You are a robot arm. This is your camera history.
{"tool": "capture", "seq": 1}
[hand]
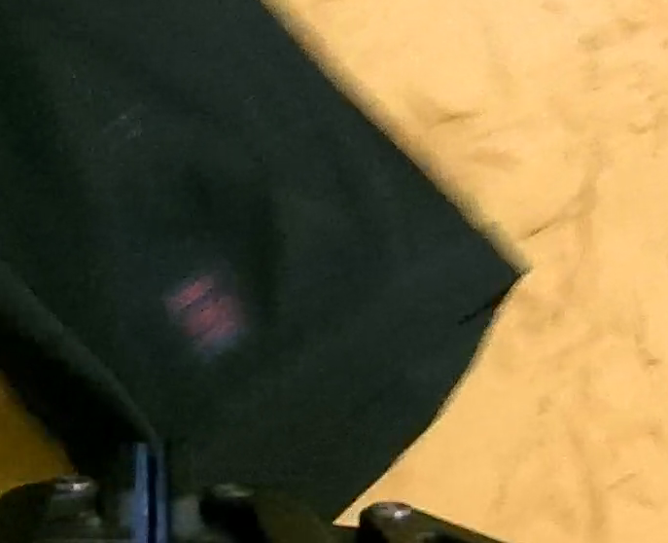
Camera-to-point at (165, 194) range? about 261 mm
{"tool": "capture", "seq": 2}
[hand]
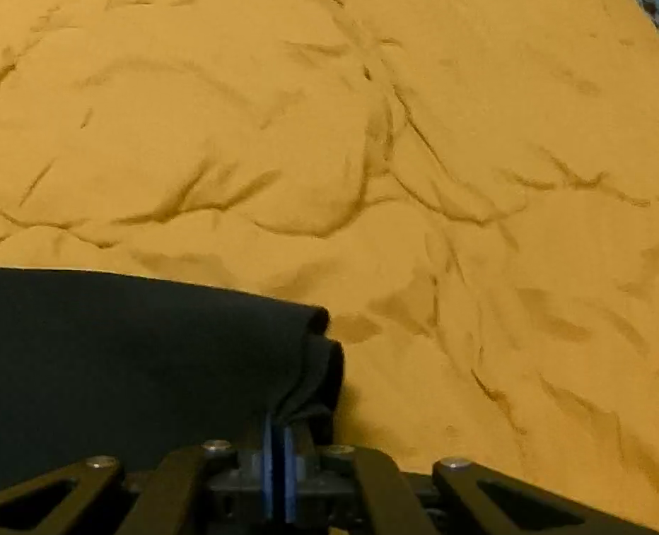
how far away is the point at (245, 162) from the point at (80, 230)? about 96 mm
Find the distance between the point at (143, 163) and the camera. about 289 mm
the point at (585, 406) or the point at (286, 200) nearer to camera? the point at (585, 406)
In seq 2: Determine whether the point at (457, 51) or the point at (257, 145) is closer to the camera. the point at (257, 145)
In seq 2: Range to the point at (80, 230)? about 259 mm
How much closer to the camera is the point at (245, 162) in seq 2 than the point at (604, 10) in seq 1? 509 mm
